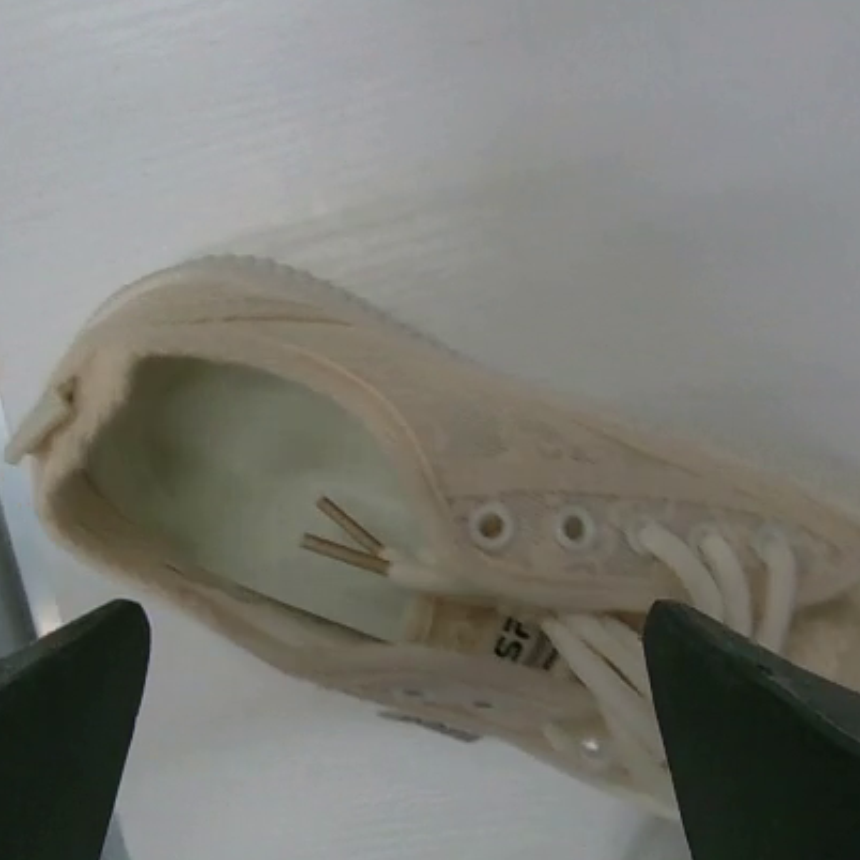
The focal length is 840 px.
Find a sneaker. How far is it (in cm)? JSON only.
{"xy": [437, 540], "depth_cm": 15.5}
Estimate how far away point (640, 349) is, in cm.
22.2
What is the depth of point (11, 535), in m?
0.24
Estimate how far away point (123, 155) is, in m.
0.22
